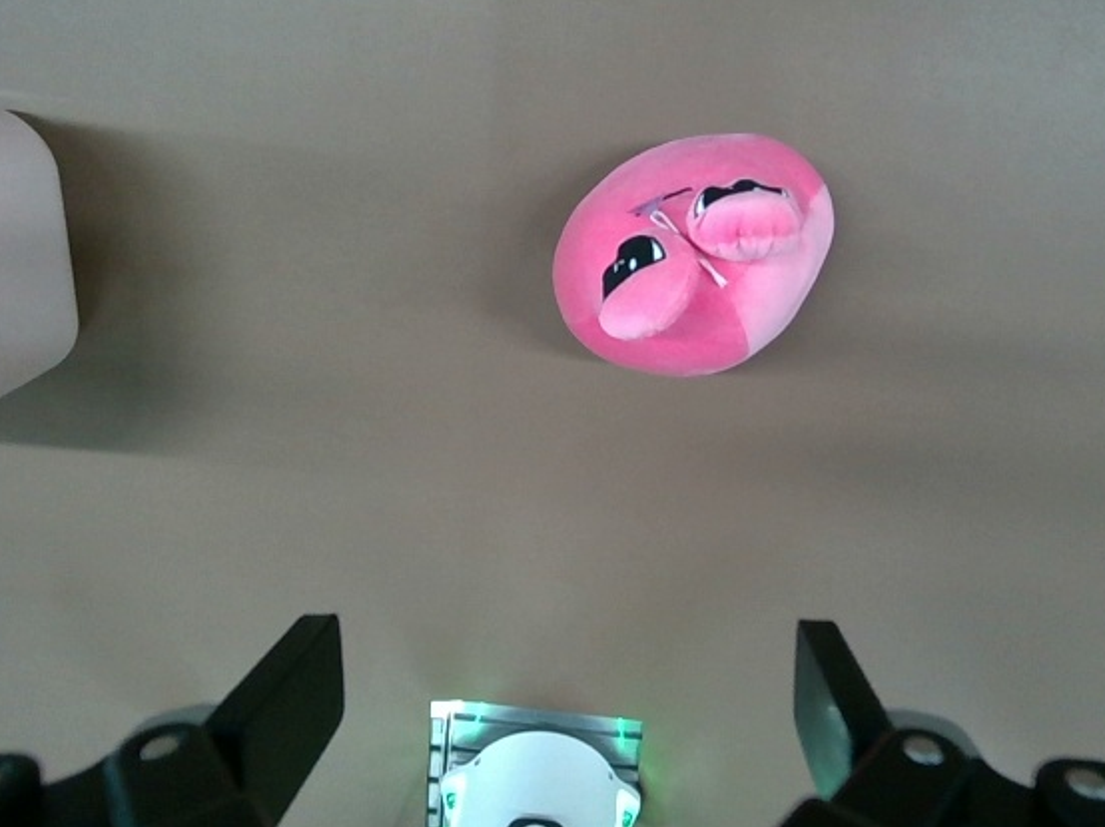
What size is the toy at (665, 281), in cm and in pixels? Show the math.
True size ≈ 17.7 cm
Endpoints: (596, 351), (795, 152)
Size in the image = √((795 − 596)² + (351 − 152)²) = 281 px
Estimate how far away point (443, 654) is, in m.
0.687
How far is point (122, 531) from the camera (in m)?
0.650
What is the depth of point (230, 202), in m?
0.563
